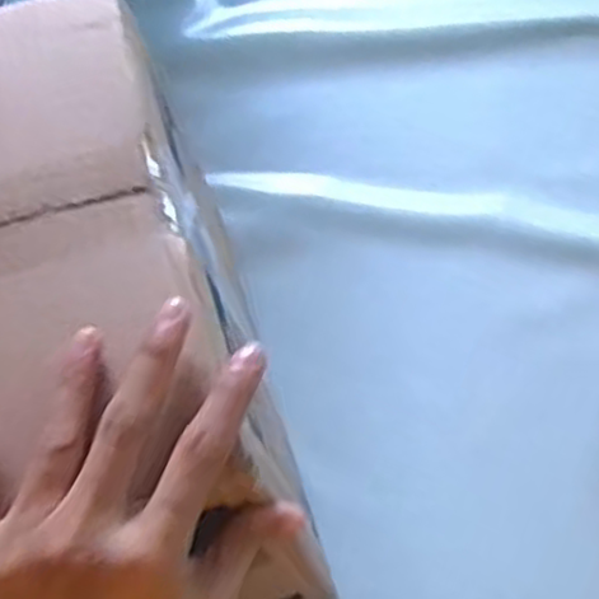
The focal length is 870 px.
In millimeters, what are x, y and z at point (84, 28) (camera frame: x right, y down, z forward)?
(-104, -133, 442)

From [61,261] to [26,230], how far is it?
2.4 centimetres

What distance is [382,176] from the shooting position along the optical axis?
784 millimetres

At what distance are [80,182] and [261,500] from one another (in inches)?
6.30

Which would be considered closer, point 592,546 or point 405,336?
point 592,546

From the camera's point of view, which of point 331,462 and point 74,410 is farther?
point 331,462

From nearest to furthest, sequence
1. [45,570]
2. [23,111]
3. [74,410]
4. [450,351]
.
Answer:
[45,570] → [74,410] → [23,111] → [450,351]

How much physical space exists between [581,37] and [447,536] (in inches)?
19.24

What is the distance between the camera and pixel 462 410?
0.65 m

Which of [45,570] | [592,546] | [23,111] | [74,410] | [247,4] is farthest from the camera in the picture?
[247,4]

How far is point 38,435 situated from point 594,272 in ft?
1.64

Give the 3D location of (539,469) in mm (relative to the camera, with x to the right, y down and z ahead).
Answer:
(175, 124, 620)

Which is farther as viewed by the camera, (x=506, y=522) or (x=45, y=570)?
(x=506, y=522)

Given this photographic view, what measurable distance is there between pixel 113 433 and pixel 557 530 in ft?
1.28

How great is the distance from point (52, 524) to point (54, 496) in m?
0.01

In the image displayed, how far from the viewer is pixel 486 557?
1.968ft

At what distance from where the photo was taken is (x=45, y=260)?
0.38m

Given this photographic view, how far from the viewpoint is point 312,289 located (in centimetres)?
69.0

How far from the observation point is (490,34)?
82.2cm

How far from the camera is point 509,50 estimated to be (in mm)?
809

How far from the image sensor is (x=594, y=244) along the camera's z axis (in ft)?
2.32

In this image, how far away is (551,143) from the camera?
30.23 inches

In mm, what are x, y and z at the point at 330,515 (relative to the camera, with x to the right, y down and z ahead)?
(22, 150, 611)
